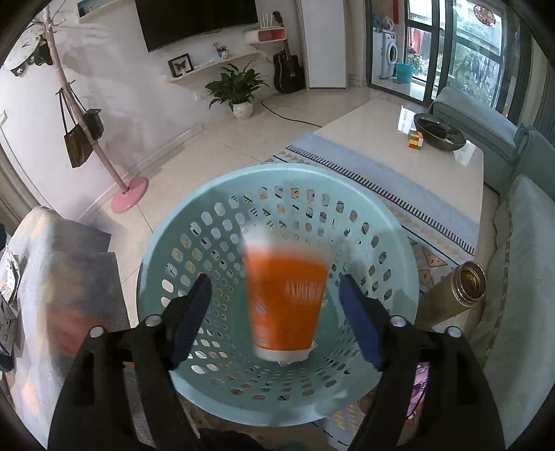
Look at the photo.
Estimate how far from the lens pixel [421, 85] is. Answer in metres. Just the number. 2.24
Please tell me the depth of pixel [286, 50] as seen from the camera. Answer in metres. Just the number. 1.70
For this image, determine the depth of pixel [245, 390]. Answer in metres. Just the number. 0.15
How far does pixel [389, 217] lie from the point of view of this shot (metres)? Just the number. 0.19
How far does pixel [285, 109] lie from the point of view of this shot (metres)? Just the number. 1.77
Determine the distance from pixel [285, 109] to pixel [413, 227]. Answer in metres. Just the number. 1.72
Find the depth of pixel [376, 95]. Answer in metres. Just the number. 1.96
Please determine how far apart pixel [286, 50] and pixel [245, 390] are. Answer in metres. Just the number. 2.55
